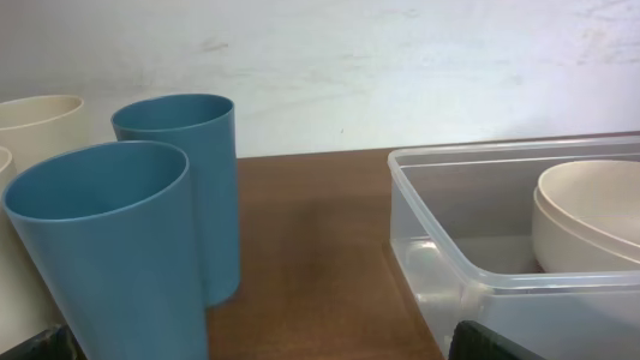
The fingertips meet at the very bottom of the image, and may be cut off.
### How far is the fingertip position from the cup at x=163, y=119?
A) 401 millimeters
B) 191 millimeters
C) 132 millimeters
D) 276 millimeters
D

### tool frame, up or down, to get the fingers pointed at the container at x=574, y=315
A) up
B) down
B

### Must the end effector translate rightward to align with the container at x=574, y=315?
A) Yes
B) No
A

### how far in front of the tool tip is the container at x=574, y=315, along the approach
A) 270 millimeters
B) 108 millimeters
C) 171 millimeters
B

